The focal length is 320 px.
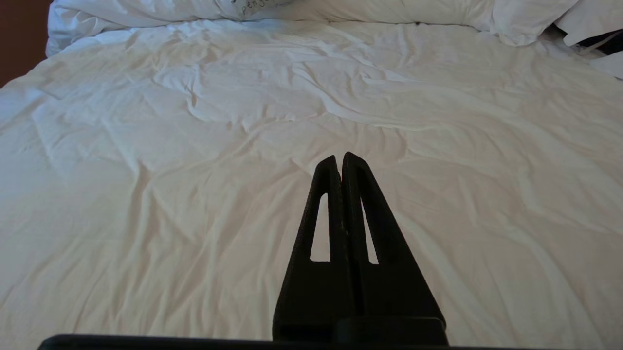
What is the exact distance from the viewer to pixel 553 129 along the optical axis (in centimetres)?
60.1

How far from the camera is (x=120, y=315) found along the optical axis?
37.0 centimetres

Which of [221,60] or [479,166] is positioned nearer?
[479,166]

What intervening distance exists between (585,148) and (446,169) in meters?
0.27

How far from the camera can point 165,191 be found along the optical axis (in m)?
0.51

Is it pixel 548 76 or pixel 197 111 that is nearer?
pixel 197 111

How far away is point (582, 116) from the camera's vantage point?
63.3 cm

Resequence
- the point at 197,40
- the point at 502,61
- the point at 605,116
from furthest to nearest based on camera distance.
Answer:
the point at 197,40
the point at 502,61
the point at 605,116

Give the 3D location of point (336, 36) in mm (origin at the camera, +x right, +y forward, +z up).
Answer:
(80, 996, 451)

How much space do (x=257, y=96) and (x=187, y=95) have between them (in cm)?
16.3

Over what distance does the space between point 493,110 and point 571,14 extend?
0.46 meters

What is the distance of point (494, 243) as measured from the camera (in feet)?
1.39

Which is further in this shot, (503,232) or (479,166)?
(479,166)

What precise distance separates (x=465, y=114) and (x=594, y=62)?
45.2 centimetres

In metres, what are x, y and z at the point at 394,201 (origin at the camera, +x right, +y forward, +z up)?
(0.127, 0.480, -0.034)

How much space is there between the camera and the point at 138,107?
0.70 m

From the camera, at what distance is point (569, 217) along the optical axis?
17.64 inches

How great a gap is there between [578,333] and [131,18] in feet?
4.41

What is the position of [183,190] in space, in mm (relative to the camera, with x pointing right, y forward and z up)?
(-205, 508, -18)

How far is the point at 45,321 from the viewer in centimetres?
37.0

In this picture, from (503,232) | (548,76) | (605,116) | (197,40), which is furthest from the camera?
(197,40)

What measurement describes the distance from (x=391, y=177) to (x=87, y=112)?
0.66 metres

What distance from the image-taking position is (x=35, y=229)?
45.9 centimetres
